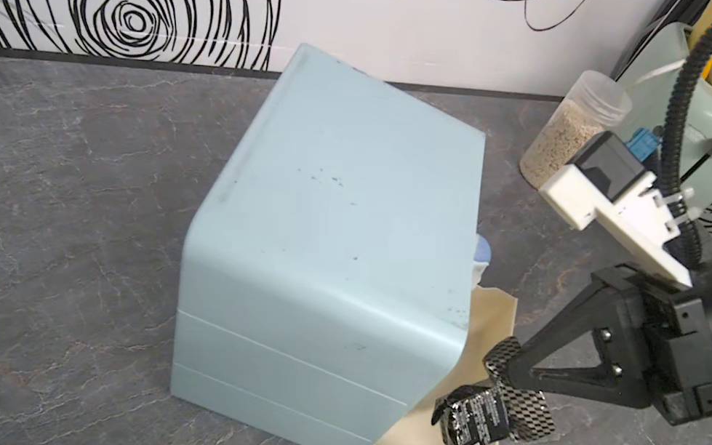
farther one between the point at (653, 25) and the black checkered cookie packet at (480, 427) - the point at (653, 25)
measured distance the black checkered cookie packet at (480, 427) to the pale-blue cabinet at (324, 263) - 15.4cm
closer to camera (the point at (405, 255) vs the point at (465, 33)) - the point at (405, 255)
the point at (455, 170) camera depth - 29.0cm
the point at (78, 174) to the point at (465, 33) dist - 51.8cm
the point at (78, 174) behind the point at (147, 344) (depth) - 7.0cm
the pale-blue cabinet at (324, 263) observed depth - 21.4cm
